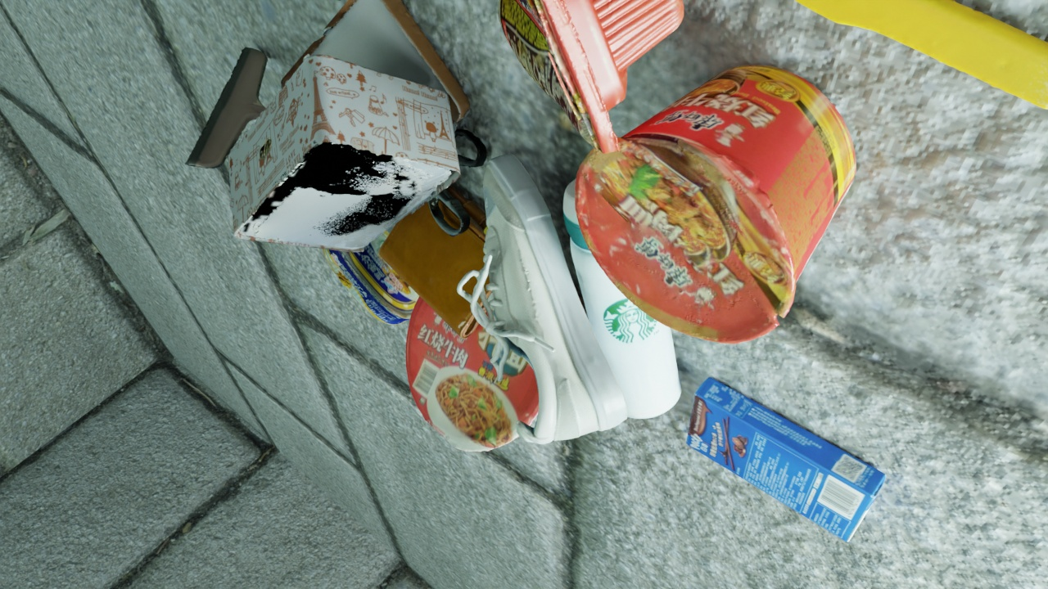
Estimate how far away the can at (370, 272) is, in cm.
90.1
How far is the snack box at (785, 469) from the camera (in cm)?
63.6
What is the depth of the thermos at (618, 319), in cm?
59.9
